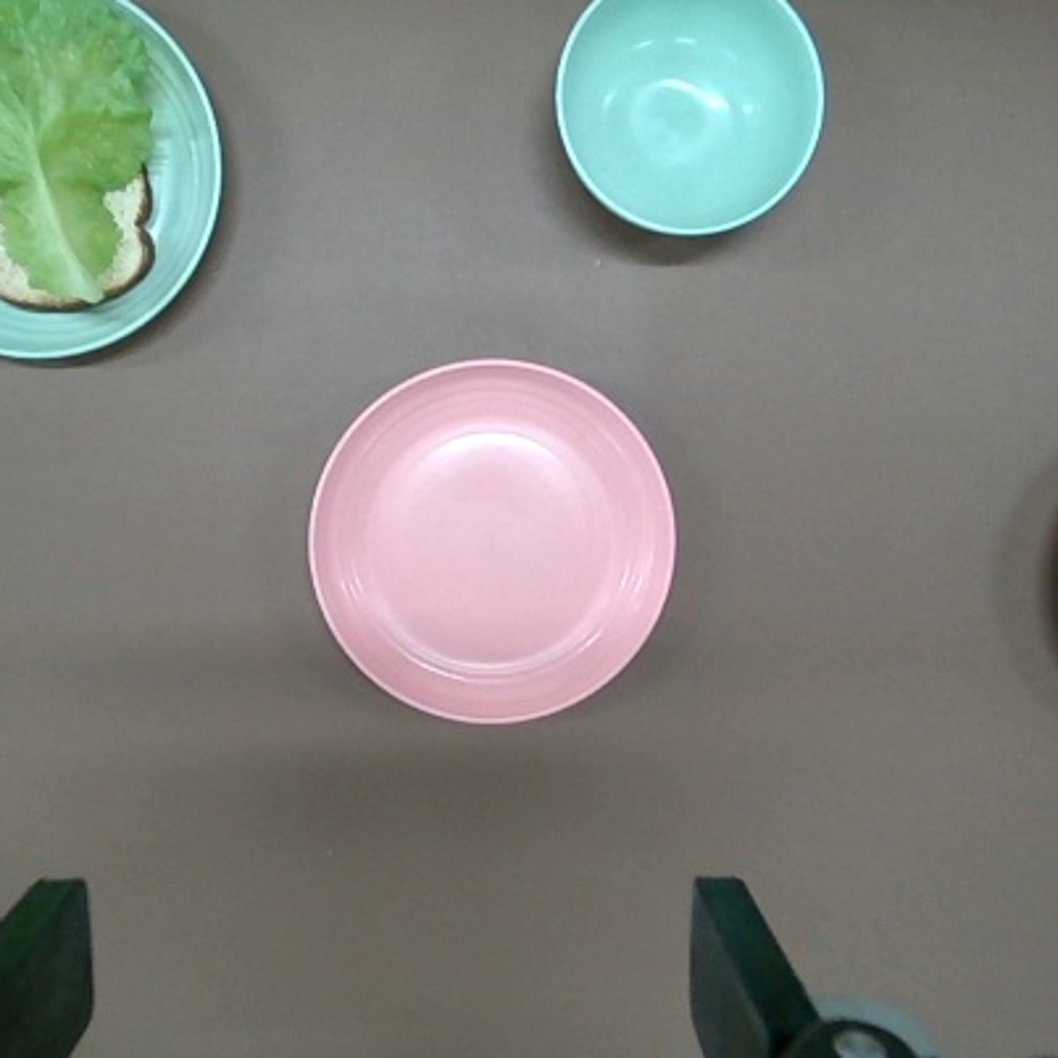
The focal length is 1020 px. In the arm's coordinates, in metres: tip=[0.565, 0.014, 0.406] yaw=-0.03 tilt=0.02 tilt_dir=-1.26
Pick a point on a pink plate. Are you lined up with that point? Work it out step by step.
Pink plate: at (496, 540)
Spot straight below the gripper: (434, 546)
Offset right in the picture ≈ 0.034 m
Offset up in the picture ≈ 0.002 m
Picture right, in the arm's axes = (cos(yaw), sin(yaw)) = (cos(-0.03), sin(-0.03)) = (1.000, -0.030)
Picture up, in the arm's axes = (-sin(yaw), cos(yaw)) = (0.030, 1.000)
Move = offset right * picture right + offset up * picture up = 0.034 * (1.000, -0.030) + 0.002 * (0.030, 1.000) = (0.034, 0.001) m
Goal = tip + move = (0.565, 0.014) + (0.034, 0.001) = (0.599, 0.015) m
Distance to move = sqrt(0.034^2 + 0.001^2) = 0.034 m
Lined up (within 0.02 m)? 0.034 >= 0.02, so no
